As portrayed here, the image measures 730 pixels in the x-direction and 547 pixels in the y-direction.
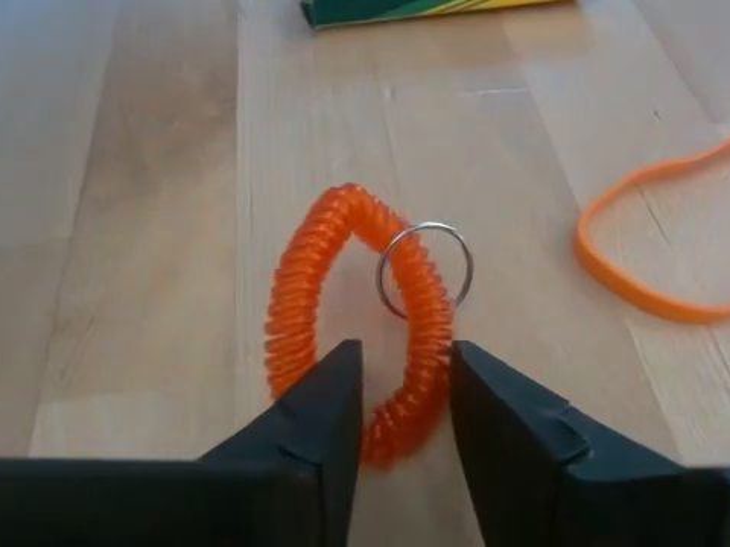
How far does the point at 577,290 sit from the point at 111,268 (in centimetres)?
9.9

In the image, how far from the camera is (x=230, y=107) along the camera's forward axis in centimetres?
12.7

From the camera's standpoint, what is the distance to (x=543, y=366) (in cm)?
9.5

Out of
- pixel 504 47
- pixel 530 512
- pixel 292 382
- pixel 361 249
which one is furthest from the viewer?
pixel 504 47

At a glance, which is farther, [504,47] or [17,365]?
[504,47]

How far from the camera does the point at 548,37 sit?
136 millimetres

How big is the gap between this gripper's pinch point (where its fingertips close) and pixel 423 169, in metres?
0.04

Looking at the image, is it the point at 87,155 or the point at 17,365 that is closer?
the point at 17,365

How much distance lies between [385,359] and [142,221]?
0.211 ft

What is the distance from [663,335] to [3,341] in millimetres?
133

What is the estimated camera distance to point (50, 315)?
0.10 metres

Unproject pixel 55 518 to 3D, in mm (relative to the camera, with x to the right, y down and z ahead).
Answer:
(-23, 18, 36)

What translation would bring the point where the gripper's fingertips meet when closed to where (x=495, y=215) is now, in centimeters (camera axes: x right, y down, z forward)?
(2.0, -3.3, 0.0)

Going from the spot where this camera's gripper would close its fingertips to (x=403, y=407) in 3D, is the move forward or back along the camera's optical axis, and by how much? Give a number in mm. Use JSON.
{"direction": "back", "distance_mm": 18}

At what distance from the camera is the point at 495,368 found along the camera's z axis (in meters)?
0.09

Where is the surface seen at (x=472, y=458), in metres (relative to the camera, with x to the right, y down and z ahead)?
(0.019, 0.033, 0.087)

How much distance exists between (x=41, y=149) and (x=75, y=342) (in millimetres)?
56

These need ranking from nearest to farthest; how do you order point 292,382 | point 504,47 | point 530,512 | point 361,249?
point 530,512 → point 292,382 → point 361,249 → point 504,47

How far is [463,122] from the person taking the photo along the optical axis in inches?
4.80

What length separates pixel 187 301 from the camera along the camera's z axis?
0.337 feet

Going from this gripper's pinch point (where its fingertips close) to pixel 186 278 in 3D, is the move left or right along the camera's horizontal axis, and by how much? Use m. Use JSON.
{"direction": "left", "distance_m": 0.047}

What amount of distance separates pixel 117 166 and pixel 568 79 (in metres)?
0.12

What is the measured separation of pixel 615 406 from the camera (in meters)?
0.09

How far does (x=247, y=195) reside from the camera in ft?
0.38

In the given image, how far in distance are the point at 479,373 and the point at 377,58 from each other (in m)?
0.09

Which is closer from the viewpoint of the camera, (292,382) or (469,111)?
(292,382)

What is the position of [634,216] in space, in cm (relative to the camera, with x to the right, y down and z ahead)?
(5.9, -1.2, 10.8)
